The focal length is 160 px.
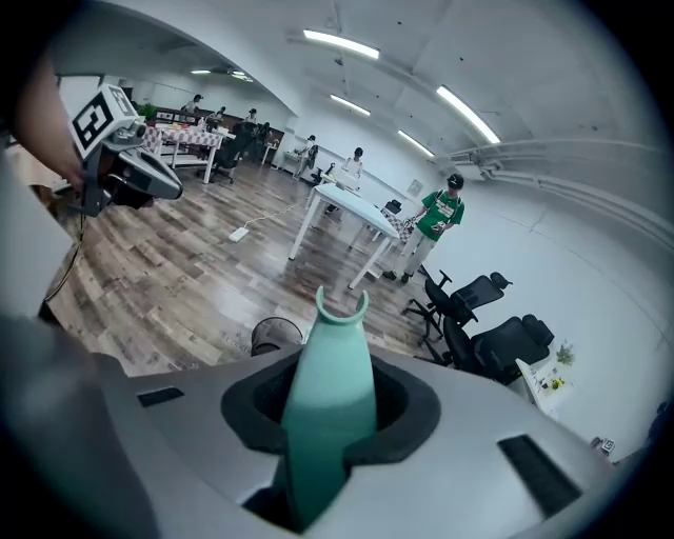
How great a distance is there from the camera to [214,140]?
1.480 meters

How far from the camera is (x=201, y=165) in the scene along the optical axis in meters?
2.316

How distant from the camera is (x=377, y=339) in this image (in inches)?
50.68

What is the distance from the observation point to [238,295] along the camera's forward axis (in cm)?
98.8

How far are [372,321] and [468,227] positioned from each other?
3.393 m

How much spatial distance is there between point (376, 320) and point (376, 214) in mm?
1087

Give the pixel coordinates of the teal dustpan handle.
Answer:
(329, 411)

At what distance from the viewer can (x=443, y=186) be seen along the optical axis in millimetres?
4512

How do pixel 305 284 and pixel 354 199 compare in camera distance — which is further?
pixel 354 199

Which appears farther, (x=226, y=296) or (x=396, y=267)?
(x=396, y=267)

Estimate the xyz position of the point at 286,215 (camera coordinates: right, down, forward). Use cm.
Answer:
(-73.7, -81.4, 238.2)

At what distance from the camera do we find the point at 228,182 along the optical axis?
2.316 metres

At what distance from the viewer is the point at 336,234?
2.772 metres

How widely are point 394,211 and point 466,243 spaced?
7.112 feet

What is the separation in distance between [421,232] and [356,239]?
1029mm

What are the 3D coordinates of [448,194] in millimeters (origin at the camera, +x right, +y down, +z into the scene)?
(1497, -959, 1729)

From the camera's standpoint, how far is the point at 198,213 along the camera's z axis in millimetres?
1365

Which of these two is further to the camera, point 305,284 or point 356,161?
point 356,161
